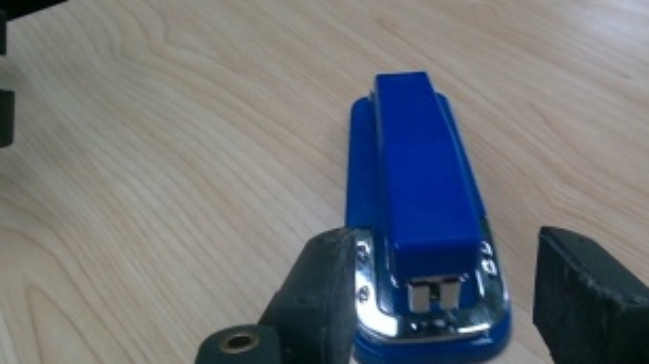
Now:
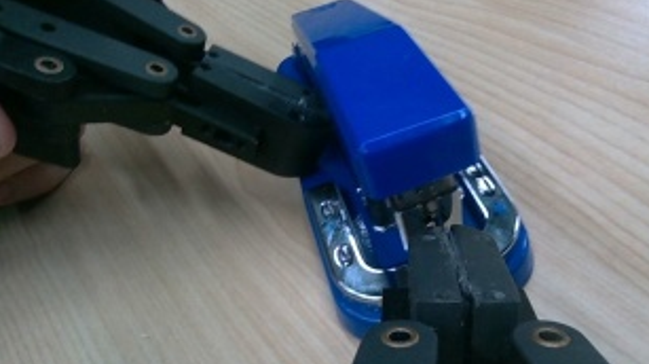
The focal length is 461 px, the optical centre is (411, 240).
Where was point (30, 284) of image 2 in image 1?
out of view
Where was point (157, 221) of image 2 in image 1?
out of view
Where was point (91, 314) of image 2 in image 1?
out of view
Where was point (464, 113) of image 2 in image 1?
moved
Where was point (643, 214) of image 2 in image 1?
out of view
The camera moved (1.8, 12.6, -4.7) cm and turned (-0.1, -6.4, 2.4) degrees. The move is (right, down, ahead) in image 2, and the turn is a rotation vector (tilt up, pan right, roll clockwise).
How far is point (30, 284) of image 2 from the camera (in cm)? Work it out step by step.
Same point in image 1: out of view, so can't triangulate
Depth ≈ 15.3 cm
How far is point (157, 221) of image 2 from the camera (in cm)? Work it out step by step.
Same point in image 1: out of view, so can't triangulate
Depth ≈ 16.3 cm
